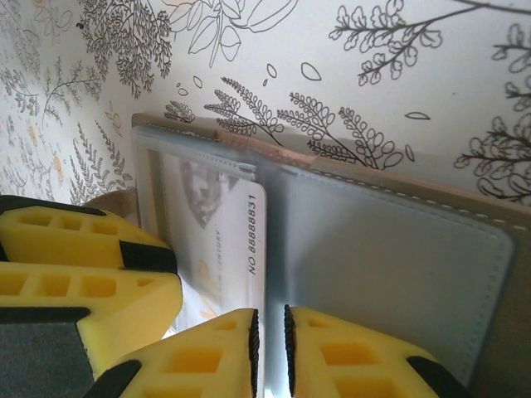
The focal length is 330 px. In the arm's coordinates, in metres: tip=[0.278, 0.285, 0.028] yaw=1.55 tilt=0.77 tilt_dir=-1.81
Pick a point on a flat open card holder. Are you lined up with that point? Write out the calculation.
Flat open card holder: pixel (389, 249)
Spot straight below the gripper: (289, 310)
Gap right in the picture ~ 0.029 m
Gap up in the picture ~ 0.030 m
Picture right, in the arm's axes = (cos(yaw), sin(yaw)) = (cos(1.55), sin(1.55)) = (0.021, 1.000)
Picture up, in the arm's axes = (-sin(yaw), cos(yaw)) = (-1.000, 0.021)
Move = gap right * picture right + gap up * picture up = 0.029 * (0.021, 1.000) + 0.030 * (-1.000, 0.021) = (-0.029, 0.030) m
Target = tip + move = (0.278, 0.285) + (-0.029, 0.030) = (0.249, 0.315) m
Distance to move = sqrt((-0.029)**2 + 0.030**2) = 0.042 m
Lined up (within 0.02 m)? 0.042 >= 0.02, so no
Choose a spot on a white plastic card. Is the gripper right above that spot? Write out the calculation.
White plastic card: pixel (232, 249)
Spot straight below the gripper: (289, 310)
Gap right in the picture ~ -0.020 m
Gap up in the picture ~ 0.016 m
Picture right, in the arm's axes = (cos(yaw), sin(yaw)) = (cos(1.55), sin(1.55)) = (0.021, 1.000)
Picture up, in the arm's axes = (-sin(yaw), cos(yaw)) = (-1.000, 0.021)
Move = gap right * picture right + gap up * picture up = -0.020 * (0.021, 1.000) + 0.016 * (-1.000, 0.021) = (-0.016, -0.020) m
Target = tip + move = (0.278, 0.285) + (-0.016, -0.020) = (0.262, 0.265) m
Distance to move = sqrt((-0.016)**2 + (-0.020)**2) = 0.026 m
Lined up (within 0.02 m)? 0.026 >= 0.02, so no
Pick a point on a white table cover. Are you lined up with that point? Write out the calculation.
White table cover: pixel (373, 67)
Spot straight below the gripper: (289, 310)
Gap right in the picture ~ 0.020 m
Gap up in the picture ~ 0.068 m
Picture right, in the arm's axes = (cos(yaw), sin(yaw)) = (cos(1.55), sin(1.55)) = (0.021, 1.000)
Picture up, in the arm's axes = (-sin(yaw), cos(yaw)) = (-1.000, 0.021)
Move = gap right * picture right + gap up * picture up = 0.020 * (0.021, 1.000) + 0.068 * (-1.000, 0.021) = (-0.068, 0.021) m
Target = tip + move = (0.278, 0.285) + (-0.068, 0.021) = (0.210, 0.306) m
Distance to move = sqrt((-0.068)**2 + 0.021**2) = 0.071 m
Lined up (within 0.02 m)? 0.071 >= 0.02, so no
